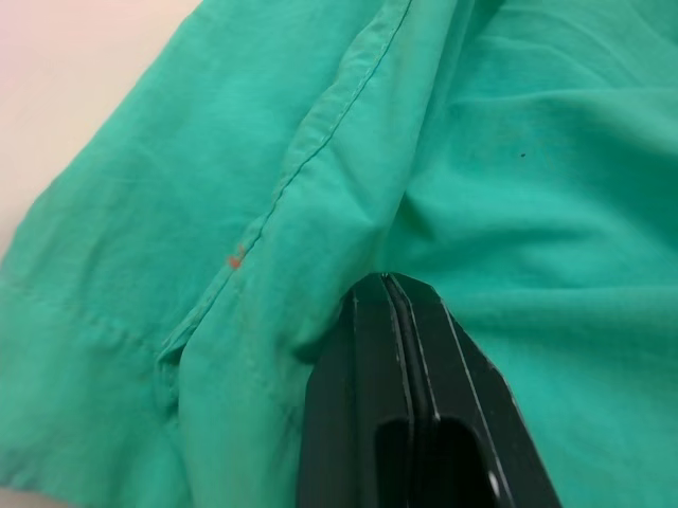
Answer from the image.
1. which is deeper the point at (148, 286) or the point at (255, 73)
the point at (255, 73)
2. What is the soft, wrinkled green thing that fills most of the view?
Cloth
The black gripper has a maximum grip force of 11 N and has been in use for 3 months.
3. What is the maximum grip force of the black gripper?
The black gripper's maximum grip force is 11 N.
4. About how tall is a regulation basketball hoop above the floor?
A regulation basketball hoop is 10 feet, or about 3.05 metres, above the floor.
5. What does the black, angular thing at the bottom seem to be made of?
Black plastic
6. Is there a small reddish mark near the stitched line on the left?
Yes, there is a small reddish mark right beside the stitching.
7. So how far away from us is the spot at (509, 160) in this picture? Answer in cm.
10.0 cm
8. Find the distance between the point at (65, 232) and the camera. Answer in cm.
8.1 cm
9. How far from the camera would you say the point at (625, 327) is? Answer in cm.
8.2 cm
